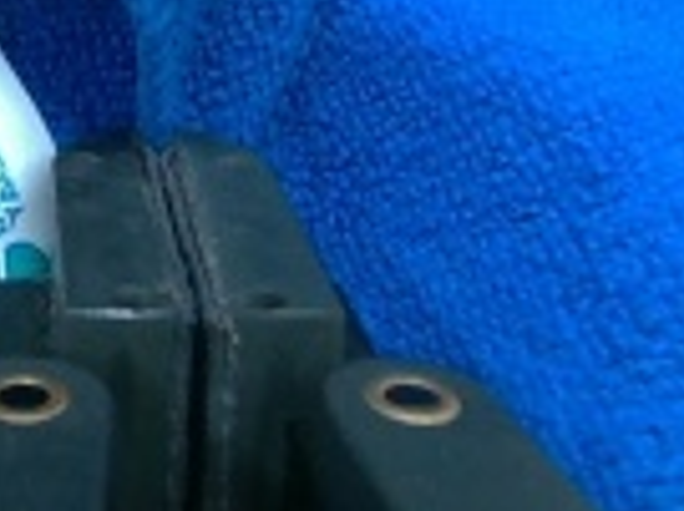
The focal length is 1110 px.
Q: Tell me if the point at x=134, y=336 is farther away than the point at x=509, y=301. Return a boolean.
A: false
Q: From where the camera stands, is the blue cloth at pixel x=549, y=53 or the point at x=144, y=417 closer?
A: the point at x=144, y=417
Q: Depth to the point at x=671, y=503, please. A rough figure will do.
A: 95mm
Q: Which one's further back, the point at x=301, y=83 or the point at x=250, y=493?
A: the point at x=301, y=83
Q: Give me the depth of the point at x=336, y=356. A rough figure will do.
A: 78mm
